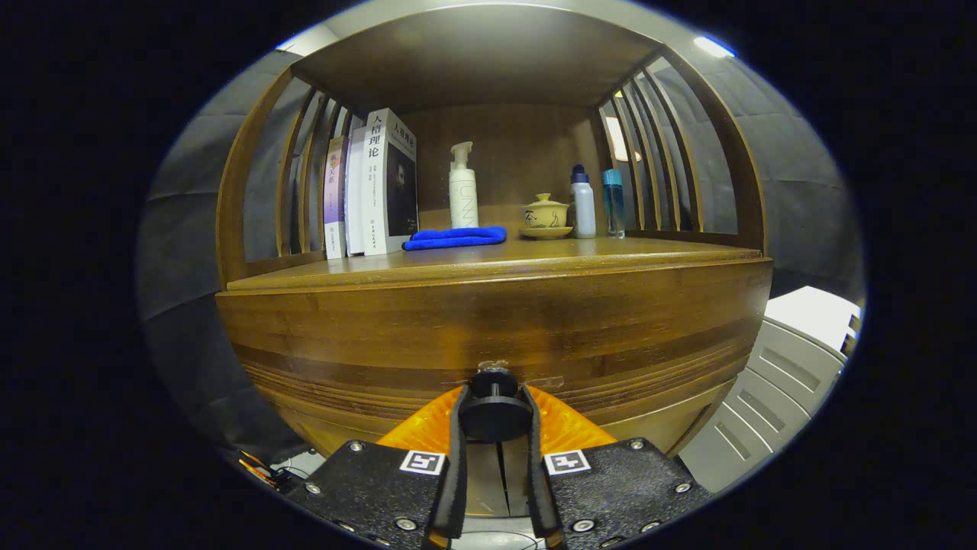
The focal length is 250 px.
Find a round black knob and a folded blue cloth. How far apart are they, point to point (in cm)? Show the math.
Round black knob: pixel (495, 416), depth ≈ 10.7 cm
Folded blue cloth: pixel (455, 237), depth ≈ 33.6 cm
Gap across the image ≈ 15.9 cm
Depth gap = 33.6 − 10.7 = 22.9 cm
Straight-line distance = √(gap across the image² + depth gap²) = √(15.9² + 22.9²) = 27.9 cm
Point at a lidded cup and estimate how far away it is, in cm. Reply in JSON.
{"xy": [546, 214], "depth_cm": 35.7}
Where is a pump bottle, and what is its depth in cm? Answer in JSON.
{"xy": [462, 187], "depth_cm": 35.6}
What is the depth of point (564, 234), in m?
0.374
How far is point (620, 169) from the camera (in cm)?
40.5
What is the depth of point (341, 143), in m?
0.281
